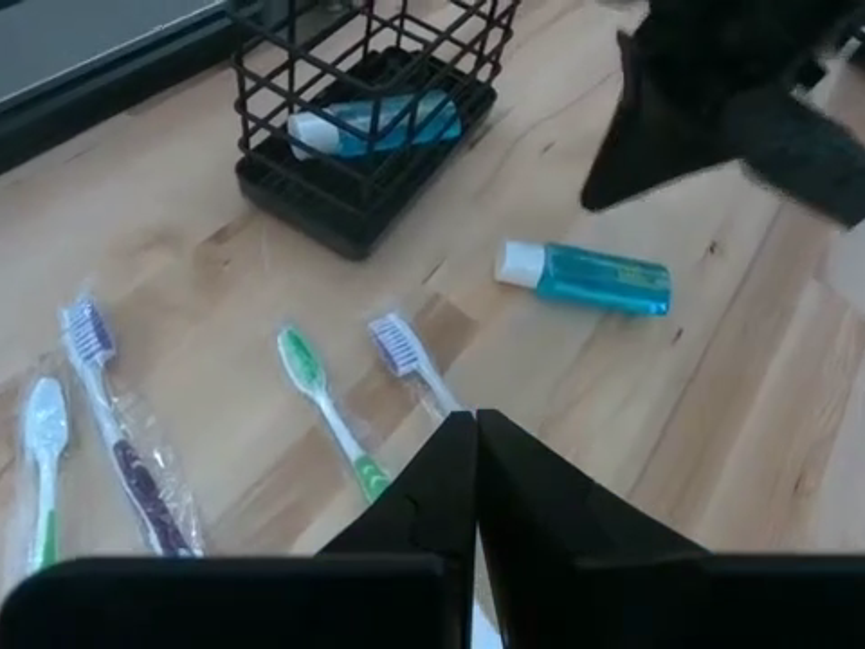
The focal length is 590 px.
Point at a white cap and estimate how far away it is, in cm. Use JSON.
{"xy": [519, 262], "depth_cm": 29.5}
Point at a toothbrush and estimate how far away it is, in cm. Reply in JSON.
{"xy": [87, 339], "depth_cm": 23.5}
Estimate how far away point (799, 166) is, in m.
0.181
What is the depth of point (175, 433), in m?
0.234
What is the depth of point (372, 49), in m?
0.378
